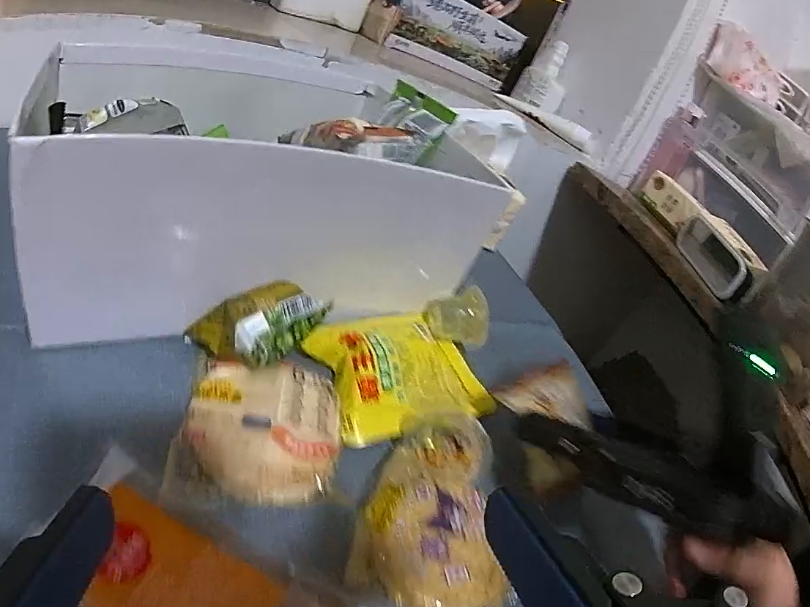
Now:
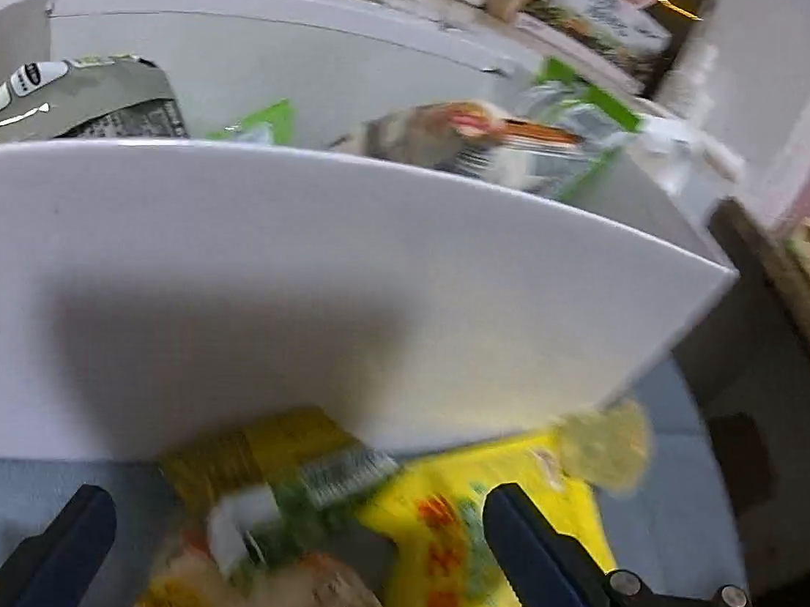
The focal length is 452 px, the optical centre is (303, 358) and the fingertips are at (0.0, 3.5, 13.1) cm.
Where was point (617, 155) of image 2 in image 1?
[442, 140]
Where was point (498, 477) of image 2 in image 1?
[388, 330]
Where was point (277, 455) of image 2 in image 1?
[264, 299]
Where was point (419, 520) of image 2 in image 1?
[342, 344]
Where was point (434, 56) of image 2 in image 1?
[320, 87]
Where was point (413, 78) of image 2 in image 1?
[308, 104]
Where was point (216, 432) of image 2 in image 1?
[225, 302]
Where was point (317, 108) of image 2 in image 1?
[244, 128]
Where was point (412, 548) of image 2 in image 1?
[342, 359]
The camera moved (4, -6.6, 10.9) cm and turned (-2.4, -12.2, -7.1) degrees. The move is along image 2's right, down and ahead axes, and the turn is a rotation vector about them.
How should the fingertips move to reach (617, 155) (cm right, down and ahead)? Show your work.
Match in image 1: (442, 140)
Lens distortion: too large to triangulate
Estimated depth: about 16.0 cm
Right of the camera: about 15.0 cm
Down from the camera: about -9.7 cm
From the fingertips = (right, down, depth) - fingertips = (15.0, -9.7, 16.0) - (0.0, 3.5, 13.1) = (15.0, -13.2, 2.9) cm
Between the fingers? no
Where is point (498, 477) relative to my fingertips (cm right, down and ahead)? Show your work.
Match in image 1: (388, 330)
Lens distortion: too large to triangulate
Estimated depth: about 15.9 cm
Right of the camera: about 7.6 cm
Down from the camera: about 4.6 cm
From the fingertips = (right, down, depth) - fingertips = (7.6, 4.6, 15.9) - (0.0, 3.5, 13.1) = (7.6, 1.1, 2.8) cm
Between the fingers? no
